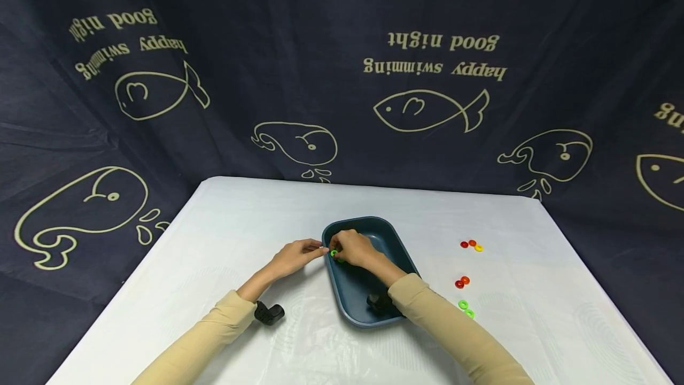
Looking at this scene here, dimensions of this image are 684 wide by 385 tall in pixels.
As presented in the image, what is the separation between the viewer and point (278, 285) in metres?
0.516

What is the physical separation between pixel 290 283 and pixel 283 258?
0.099 meters

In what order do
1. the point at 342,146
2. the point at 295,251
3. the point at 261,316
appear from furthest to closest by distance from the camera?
1. the point at 342,146
2. the point at 295,251
3. the point at 261,316

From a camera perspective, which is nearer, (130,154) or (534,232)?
(130,154)

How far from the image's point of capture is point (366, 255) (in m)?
0.445

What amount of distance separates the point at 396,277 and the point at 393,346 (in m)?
0.146

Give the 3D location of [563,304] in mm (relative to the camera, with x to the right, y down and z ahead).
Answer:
(452, 254, 509)

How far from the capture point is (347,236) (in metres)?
0.498

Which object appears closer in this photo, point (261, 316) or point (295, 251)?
point (261, 316)

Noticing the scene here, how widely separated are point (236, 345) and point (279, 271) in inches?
6.37

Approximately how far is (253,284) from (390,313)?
0.258 meters

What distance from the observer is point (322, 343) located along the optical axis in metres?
0.438

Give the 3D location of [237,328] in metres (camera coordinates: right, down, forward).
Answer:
(-0.158, 0.228, 0.378)

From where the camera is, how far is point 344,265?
545 millimetres

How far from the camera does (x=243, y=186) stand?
29.00 inches

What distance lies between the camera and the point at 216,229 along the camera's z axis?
0.607 m

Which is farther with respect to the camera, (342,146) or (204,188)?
(204,188)

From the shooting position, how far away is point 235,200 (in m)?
0.679

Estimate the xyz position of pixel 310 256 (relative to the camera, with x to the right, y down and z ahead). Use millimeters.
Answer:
(-59, 134, 473)

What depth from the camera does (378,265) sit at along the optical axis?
1.412ft

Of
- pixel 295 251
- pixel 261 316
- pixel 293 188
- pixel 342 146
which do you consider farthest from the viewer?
pixel 293 188

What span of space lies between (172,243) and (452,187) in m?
0.744

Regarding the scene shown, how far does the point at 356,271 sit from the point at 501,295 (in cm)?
30.4
